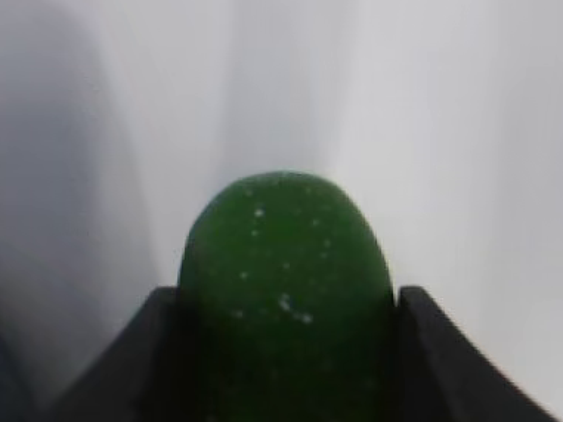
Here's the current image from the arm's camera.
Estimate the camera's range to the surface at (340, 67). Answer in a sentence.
The camera is 10.2 inches from the surface at (340, 67).
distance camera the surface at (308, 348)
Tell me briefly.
Approximately 4.3 inches.
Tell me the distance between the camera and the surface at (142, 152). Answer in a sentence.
It's roughly 11.0 inches from the lens.
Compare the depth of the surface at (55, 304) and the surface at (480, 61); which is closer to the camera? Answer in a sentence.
It's the surface at (480, 61).
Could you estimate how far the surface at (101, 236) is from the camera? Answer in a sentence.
It's roughly 11.4 inches from the lens.
